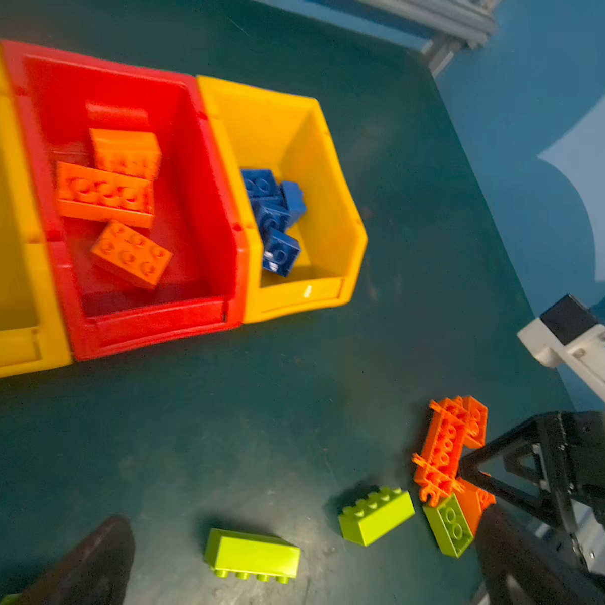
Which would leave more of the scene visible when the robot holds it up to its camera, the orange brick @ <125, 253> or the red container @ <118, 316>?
the orange brick
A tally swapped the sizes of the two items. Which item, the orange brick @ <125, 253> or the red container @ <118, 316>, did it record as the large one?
the orange brick
